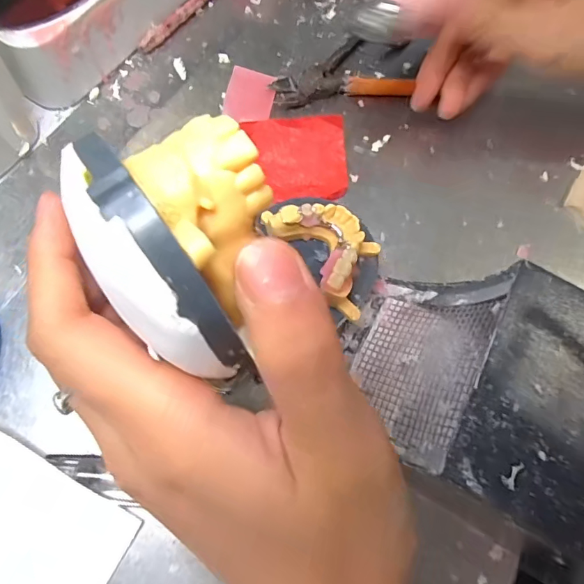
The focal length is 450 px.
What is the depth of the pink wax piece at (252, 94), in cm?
29.4
